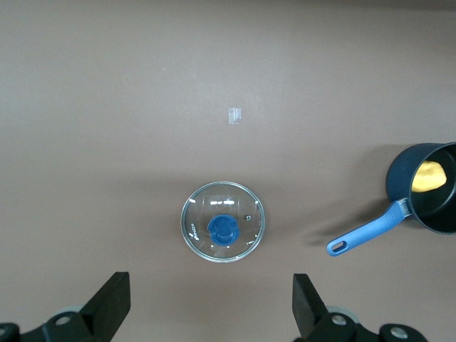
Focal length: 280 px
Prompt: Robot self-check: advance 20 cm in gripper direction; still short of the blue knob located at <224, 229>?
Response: Yes.

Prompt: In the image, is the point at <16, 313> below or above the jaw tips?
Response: Below.

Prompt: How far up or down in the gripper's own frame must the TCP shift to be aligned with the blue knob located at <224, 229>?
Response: 7.9 cm down.

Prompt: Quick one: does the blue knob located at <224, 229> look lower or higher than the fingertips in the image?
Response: Higher.

